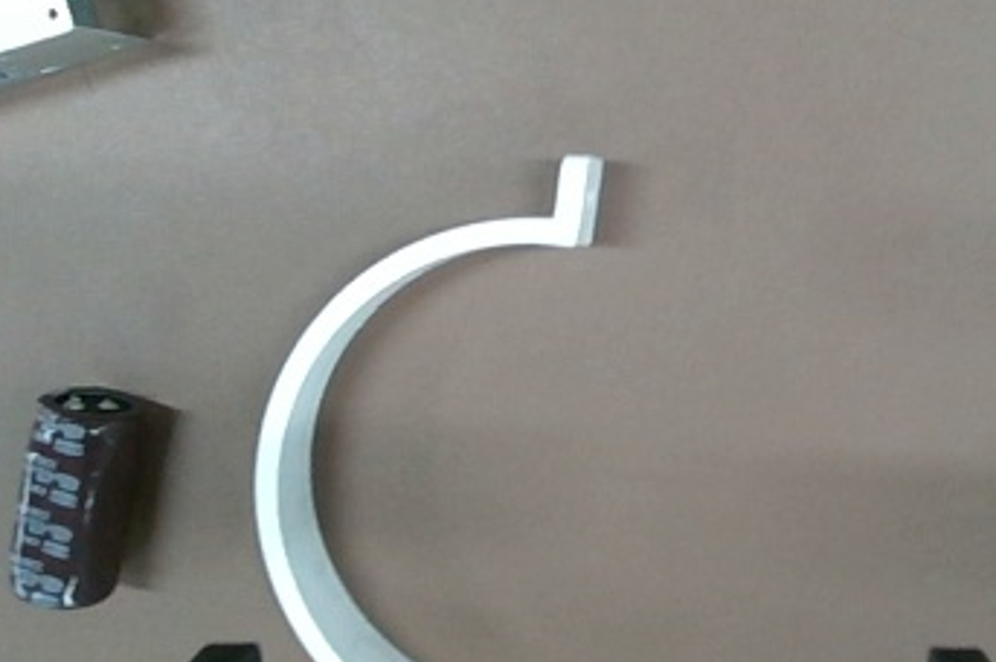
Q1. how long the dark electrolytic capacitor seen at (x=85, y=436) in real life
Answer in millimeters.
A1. about 66 millimeters

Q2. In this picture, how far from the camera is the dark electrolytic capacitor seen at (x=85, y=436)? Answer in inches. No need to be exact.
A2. about 13 inches

